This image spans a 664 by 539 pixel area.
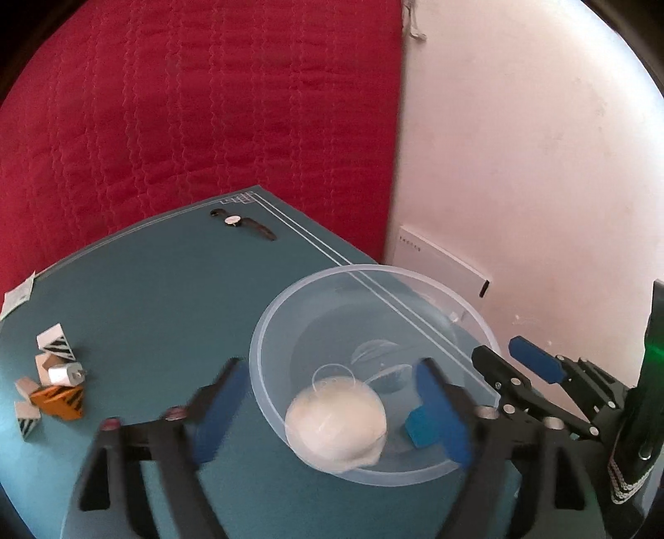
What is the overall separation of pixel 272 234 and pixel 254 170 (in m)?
0.290

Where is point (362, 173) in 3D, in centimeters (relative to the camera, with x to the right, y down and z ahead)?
(8.8, -37.9, 76.0)

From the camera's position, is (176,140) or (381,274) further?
(176,140)

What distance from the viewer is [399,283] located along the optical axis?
29.4 cm

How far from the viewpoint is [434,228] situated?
0.818 m

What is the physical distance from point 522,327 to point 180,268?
0.876 meters

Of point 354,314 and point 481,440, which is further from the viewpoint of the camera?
point 354,314

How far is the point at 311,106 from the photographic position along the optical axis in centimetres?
53.7

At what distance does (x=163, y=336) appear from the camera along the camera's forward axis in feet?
0.766

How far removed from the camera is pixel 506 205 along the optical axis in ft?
1.873

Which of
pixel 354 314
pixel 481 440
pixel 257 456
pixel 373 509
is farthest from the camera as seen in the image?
pixel 354 314

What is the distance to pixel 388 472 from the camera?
0.418 ft

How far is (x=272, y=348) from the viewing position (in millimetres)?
209

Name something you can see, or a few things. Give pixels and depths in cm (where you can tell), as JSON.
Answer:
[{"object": "teal table mat", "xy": [165, 299], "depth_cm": 27.5}, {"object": "clear plastic bowl", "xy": [469, 319]}, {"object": "white cup", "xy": [336, 427]}, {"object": "small white cylinder", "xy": [64, 374]}]

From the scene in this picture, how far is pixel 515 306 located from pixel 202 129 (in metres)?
0.959

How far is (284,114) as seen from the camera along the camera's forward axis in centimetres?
51.6

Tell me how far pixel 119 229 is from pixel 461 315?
66.9 cm

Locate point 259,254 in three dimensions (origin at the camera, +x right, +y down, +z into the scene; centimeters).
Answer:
(-10.9, -5.4, 35.7)
